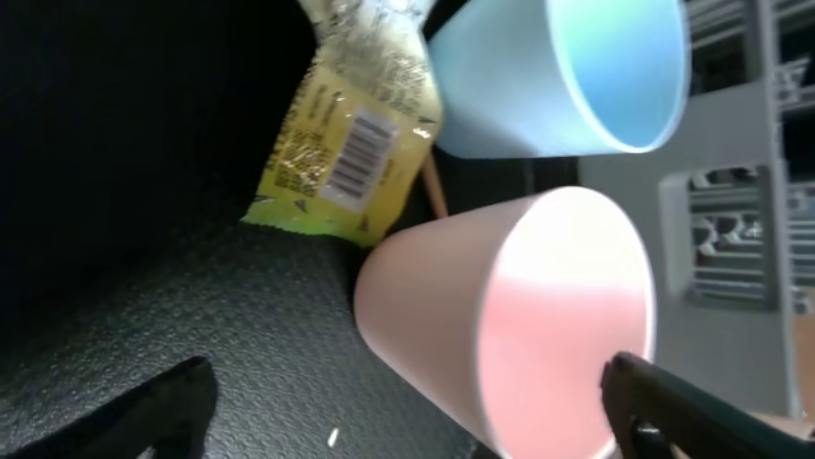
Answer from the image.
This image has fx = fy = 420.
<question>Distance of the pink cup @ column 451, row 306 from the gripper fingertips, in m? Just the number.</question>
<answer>0.019</answer>
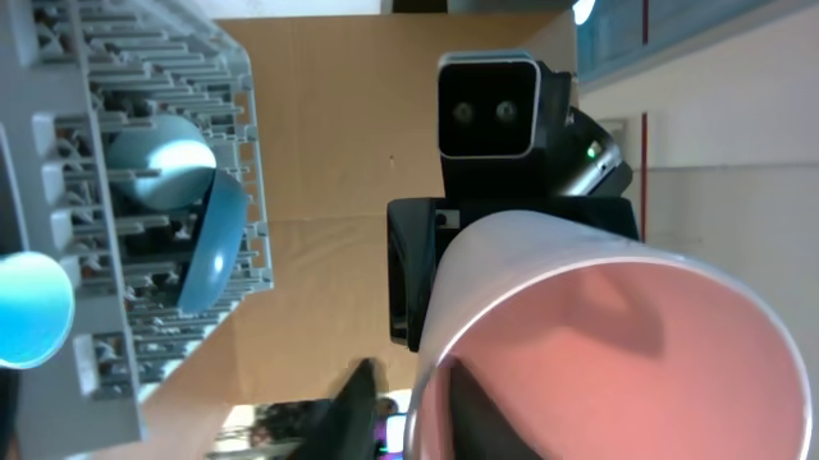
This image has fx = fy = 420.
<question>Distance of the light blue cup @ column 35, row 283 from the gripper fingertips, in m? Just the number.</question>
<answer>0.349</answer>
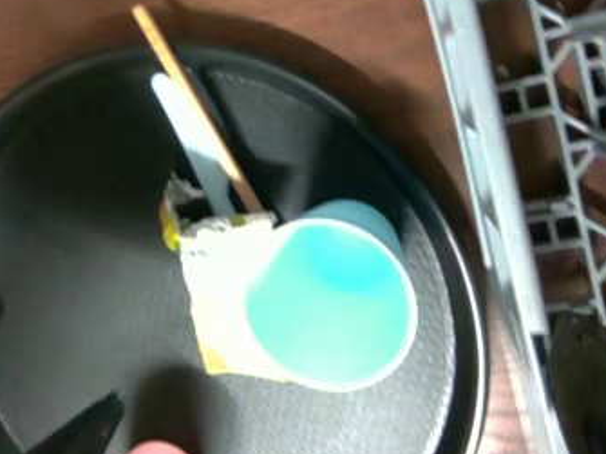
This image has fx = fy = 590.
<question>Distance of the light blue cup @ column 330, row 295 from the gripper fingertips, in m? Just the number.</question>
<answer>0.232</answer>
